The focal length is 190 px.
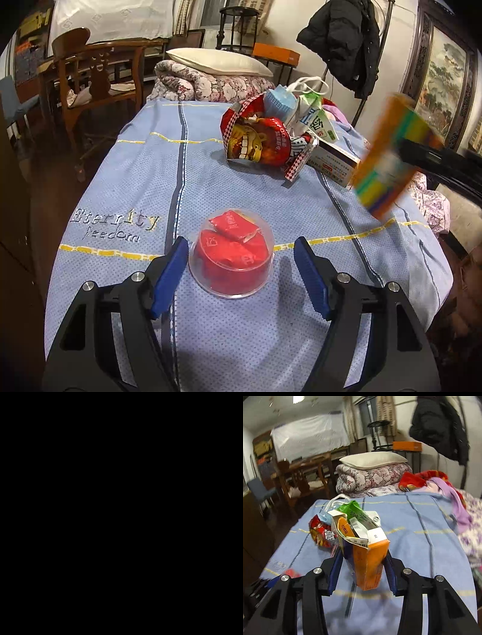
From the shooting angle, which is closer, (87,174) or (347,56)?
(347,56)

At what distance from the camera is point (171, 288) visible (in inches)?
3.08

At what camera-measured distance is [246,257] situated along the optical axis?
9.5 centimetres

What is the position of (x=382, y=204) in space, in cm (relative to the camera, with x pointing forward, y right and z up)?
(13.5, 13.0, -1.1)

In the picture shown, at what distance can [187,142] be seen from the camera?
0.223m

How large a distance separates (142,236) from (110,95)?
87.4 cm

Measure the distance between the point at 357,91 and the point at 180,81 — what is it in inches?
40.52

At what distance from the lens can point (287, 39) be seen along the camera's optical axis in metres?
1.254

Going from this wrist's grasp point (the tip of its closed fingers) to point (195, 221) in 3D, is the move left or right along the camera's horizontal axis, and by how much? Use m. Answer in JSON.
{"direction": "left", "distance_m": 0.036}

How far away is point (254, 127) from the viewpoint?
174 mm

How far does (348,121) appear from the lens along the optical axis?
124.3 centimetres

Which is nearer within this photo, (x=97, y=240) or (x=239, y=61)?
(x=97, y=240)

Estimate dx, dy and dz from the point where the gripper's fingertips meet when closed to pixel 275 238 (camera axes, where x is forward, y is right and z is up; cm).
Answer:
(1.2, 2.7, -0.1)

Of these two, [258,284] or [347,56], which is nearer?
[258,284]

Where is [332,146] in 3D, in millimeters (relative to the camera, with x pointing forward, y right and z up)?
(194, 106, 54)

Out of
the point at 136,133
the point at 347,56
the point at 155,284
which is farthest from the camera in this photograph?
the point at 347,56

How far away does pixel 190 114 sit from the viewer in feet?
0.963

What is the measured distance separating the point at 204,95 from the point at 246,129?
753mm

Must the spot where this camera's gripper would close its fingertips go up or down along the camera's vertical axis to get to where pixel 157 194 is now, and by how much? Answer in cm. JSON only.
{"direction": "up", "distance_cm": 3.4}

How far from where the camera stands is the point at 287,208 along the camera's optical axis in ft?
0.555

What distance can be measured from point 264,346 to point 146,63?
10.941ft

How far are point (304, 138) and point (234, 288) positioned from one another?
0.500 ft

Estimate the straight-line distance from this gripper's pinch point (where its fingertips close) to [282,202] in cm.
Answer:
6.4

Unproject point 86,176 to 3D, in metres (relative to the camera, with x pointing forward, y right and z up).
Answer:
(0.772, -0.867, 0.093)

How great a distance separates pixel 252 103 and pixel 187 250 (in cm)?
14.3

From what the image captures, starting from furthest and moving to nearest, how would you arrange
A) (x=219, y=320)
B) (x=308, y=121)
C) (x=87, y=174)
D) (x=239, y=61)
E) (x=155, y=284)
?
(x=239, y=61) → (x=87, y=174) → (x=308, y=121) → (x=219, y=320) → (x=155, y=284)

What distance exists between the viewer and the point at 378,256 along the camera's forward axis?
13.5cm
